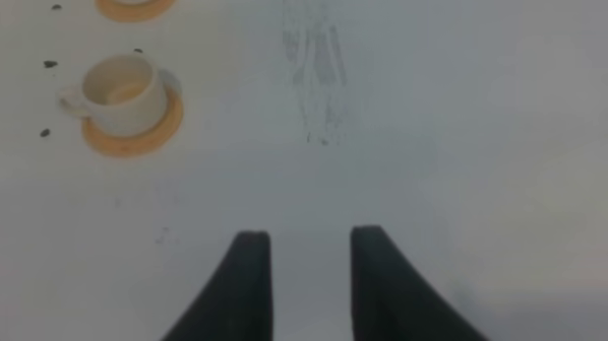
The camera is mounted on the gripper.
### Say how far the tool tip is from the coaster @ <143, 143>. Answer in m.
0.318 m.

